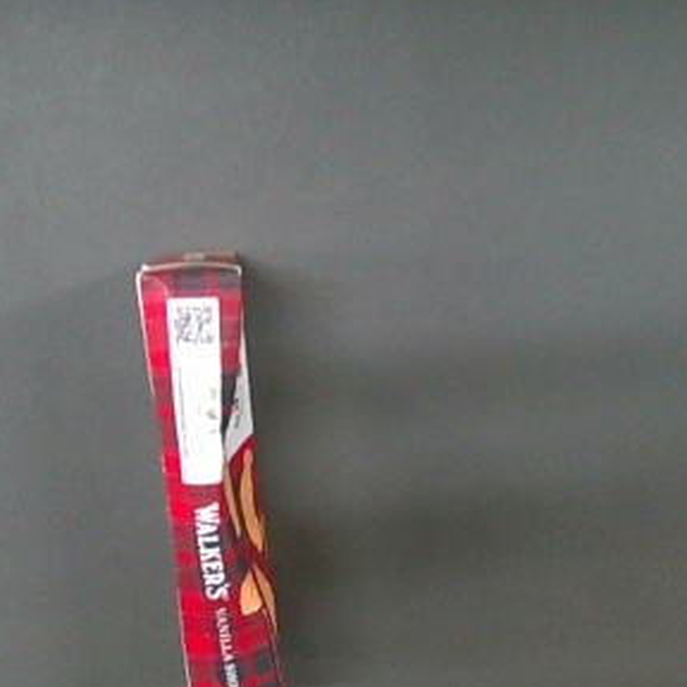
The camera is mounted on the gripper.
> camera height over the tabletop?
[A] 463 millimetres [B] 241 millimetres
A
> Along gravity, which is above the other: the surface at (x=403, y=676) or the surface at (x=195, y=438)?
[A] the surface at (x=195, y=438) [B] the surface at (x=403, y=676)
A
